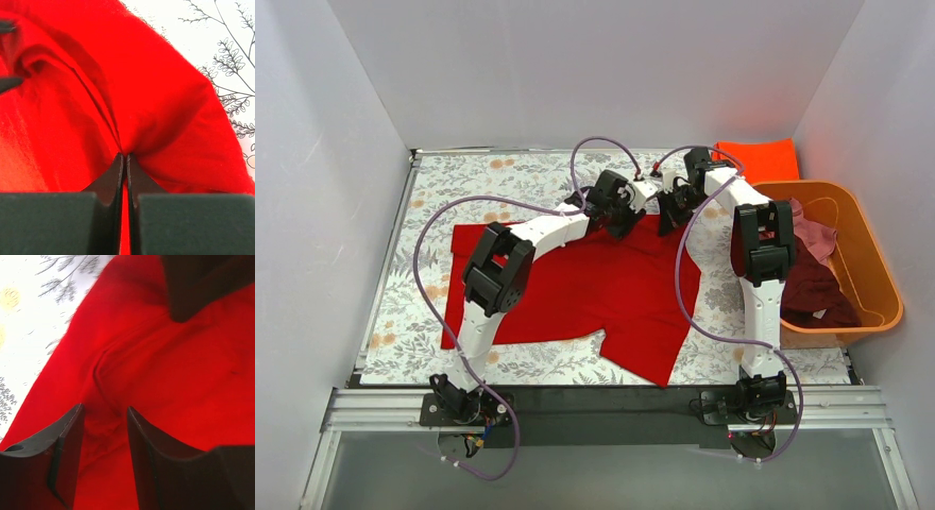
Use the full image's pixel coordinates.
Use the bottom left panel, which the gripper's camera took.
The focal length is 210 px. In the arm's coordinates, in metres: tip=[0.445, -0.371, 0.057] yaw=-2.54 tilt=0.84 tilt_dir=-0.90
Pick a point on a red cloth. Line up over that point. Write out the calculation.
Red cloth: pixel (105, 414)
Where the gripper would land: (107, 403)
Offset right in the image ≈ -0.002 m
Offset up in the image ≈ -0.010 m
Image right, in the arm's axes = (cos(yaw), sin(yaw)) = (cos(-2.54), sin(-2.54)) = (-0.824, -0.566)
Image up, in the arm's axes = (-sin(yaw), cos(yaw)) = (0.566, -0.824)
Move = offset right · image right + offset up · image up = -0.002 · (-0.824, -0.566) + (-0.010) · (0.566, -0.824) = (-0.004, 0.009) m
New position = tip + move = (0.445, -0.371) + (-0.004, 0.009) = (0.441, -0.362) m
Length of the move = √((-0.004)² + 0.009²) = 0.010 m
Already lined up (within 0.02 m)? 0.010 < 0.02, so yes
